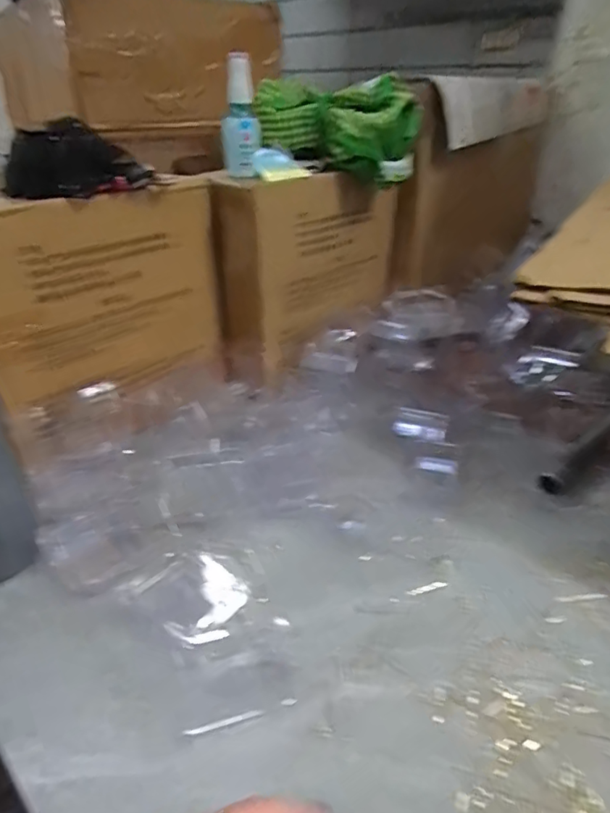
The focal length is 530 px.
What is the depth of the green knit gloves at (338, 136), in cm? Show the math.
Opposite edges: (256, 116), (421, 116)
Actual size ≈ 21.1 cm
Apparent size = 421 − 256 = 165 px
Distance = focal length × actual size ÷ apparent size = 530 × 21.1 ÷ 165 = 67.8 cm
